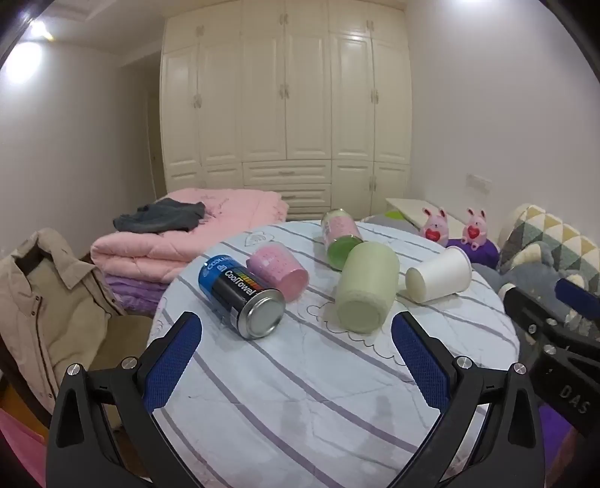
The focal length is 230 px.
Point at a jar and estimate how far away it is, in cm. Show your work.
Position in the image: (339, 238)
Opposite edges: (324, 242), (360, 235)
Apparent size = √((360 − 324)² + (242 − 235)²) = 37 px
Actual size ≈ 6.0 cm
Distance = focal length × actual size / apparent size = 230 × 6.0 / 37 = 37.3 cm
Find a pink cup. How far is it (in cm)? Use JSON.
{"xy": [277, 272], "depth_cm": 28.9}
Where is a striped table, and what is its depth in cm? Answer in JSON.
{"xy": [300, 394], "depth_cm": 17.9}
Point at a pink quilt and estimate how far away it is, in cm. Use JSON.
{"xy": [180, 237], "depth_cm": 88.4}
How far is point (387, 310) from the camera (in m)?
0.219
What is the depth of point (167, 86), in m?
1.543
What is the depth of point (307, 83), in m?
1.628
